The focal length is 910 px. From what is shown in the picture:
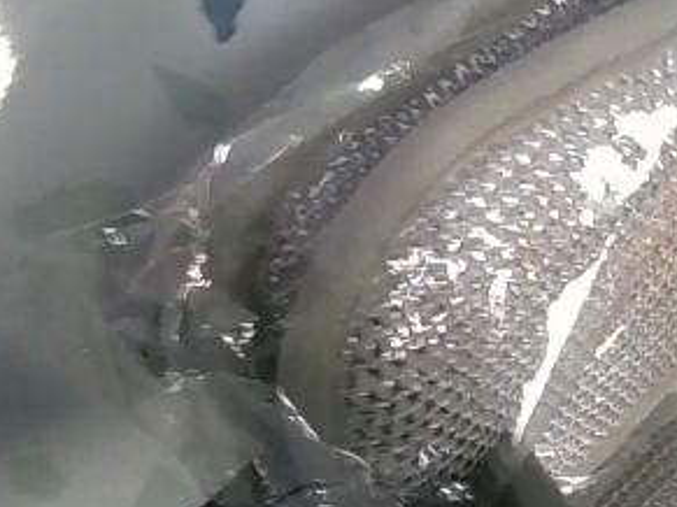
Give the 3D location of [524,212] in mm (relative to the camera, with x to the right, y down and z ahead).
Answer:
(23, -5, 109)

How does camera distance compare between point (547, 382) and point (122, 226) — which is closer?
point (547, 382)

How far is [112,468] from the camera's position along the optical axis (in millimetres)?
157

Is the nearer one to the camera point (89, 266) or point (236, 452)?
point (236, 452)

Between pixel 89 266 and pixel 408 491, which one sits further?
pixel 89 266

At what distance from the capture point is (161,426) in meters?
0.159

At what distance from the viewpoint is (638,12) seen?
118 mm

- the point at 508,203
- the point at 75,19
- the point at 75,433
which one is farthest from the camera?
the point at 75,433

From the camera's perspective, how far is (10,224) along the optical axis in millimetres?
134

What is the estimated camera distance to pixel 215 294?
112 millimetres

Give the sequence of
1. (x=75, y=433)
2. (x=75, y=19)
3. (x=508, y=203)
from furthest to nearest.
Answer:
1. (x=75, y=433)
2. (x=75, y=19)
3. (x=508, y=203)

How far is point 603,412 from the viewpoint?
139mm

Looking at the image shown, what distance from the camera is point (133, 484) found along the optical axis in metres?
0.161

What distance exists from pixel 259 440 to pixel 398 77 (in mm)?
50

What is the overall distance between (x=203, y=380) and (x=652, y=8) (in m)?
0.076

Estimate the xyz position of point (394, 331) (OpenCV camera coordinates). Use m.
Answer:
(0.007, 0.009, 0.104)

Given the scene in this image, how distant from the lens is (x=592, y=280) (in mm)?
120

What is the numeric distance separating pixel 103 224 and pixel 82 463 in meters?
0.041

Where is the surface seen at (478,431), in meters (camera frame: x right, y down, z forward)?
(0.018, 0.023, 0.115)

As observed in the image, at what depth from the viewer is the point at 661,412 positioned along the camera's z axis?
16.9 centimetres

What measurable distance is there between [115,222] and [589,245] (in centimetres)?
7.2

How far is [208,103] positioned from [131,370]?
0.148ft
